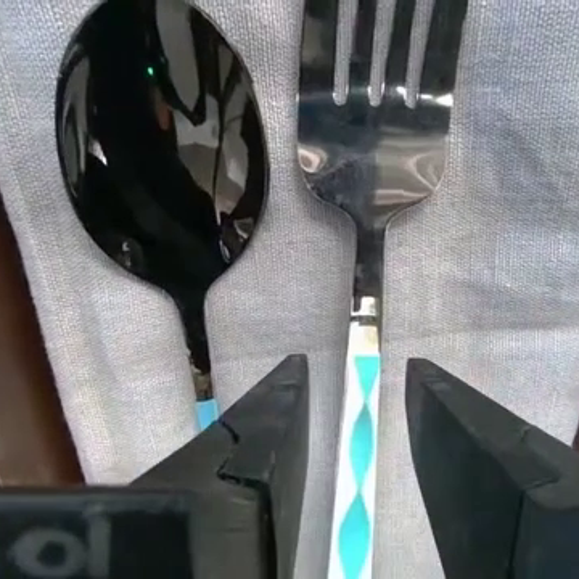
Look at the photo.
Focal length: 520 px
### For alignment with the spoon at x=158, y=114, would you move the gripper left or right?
left

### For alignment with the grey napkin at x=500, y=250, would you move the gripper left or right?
right

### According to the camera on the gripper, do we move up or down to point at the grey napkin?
up

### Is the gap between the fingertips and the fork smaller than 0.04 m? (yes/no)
No

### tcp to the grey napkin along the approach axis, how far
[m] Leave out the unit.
0.007

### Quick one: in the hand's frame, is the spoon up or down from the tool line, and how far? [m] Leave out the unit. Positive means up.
0.054

